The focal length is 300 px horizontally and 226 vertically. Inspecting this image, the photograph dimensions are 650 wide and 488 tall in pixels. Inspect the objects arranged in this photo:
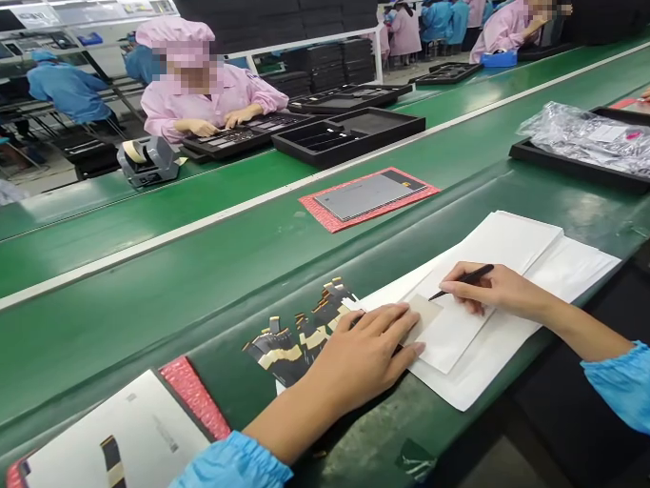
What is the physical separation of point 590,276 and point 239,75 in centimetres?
137.0

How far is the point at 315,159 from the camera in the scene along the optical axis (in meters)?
0.798

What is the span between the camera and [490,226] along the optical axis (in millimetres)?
513

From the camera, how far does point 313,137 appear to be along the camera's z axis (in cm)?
91.2

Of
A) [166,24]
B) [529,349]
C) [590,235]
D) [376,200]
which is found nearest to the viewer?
[529,349]

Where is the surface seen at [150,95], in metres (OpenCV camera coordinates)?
(-0.651, -0.738, 1.096)

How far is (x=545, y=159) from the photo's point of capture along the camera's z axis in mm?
644

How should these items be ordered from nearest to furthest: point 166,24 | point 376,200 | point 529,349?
1. point 529,349
2. point 376,200
3. point 166,24

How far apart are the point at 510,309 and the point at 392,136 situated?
75.1cm

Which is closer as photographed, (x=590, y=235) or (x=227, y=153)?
(x=590, y=235)

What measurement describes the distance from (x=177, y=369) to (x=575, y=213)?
2.395ft

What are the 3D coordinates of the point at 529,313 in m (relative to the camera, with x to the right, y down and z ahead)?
(0.235, 0.105, 0.334)

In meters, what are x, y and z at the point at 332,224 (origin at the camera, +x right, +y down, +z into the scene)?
(0.019, -0.056, 0.620)

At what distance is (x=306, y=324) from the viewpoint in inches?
17.85

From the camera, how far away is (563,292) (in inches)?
16.32

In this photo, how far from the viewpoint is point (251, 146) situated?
3.233 ft

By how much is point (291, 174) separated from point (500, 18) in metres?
1.832

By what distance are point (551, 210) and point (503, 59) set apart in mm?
1497

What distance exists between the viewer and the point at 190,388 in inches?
16.49

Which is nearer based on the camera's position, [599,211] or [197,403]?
[197,403]

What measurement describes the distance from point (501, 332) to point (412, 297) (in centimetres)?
12.3

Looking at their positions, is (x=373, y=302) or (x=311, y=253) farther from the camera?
(x=311, y=253)

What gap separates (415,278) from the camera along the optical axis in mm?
464
